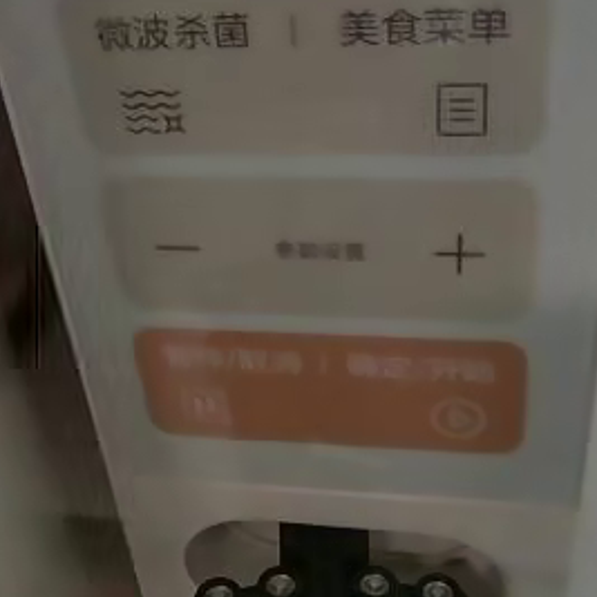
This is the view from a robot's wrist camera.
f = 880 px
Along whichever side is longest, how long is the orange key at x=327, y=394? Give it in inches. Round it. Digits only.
2
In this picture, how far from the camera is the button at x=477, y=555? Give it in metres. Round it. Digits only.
0.15
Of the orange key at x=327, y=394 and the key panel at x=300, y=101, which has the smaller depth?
key panel
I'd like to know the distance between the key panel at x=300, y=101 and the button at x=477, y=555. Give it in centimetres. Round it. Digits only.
9
